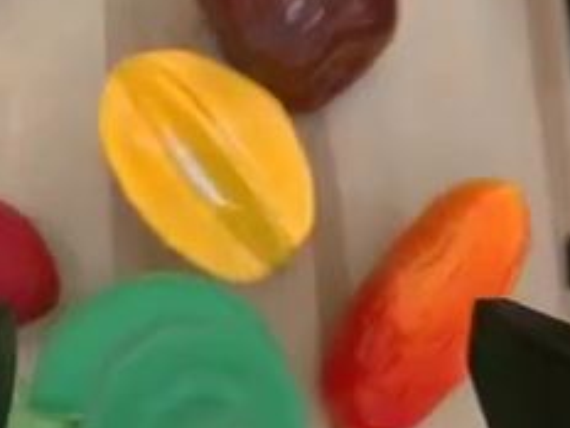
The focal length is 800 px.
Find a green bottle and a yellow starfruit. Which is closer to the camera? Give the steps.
Green bottle: pixel (175, 409), depth ~ 16.9 cm
Yellow starfruit: pixel (207, 156), depth ~ 31.3 cm
Comparison: 16.9 < 31.3
Closer to the camera: green bottle
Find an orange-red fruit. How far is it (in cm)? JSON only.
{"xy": [428, 308], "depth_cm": 31.6}
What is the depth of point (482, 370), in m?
0.105
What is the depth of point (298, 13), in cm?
31.1
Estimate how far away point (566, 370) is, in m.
0.085
